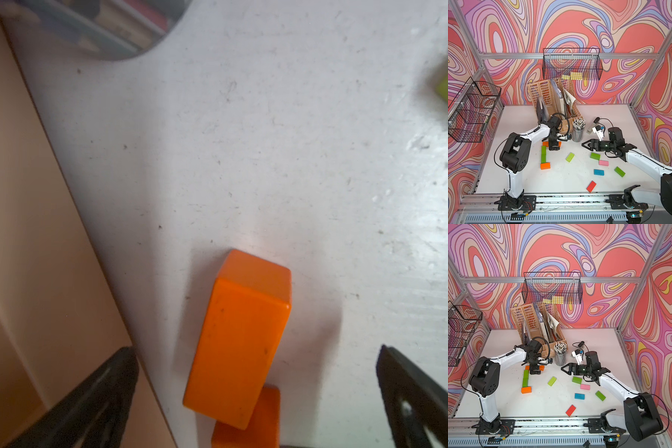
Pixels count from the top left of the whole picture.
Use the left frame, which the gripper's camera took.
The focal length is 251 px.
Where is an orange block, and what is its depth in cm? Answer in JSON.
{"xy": [239, 336], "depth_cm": 9.4}
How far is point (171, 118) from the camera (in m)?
0.108
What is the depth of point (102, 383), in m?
0.075
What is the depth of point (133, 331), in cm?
13.6
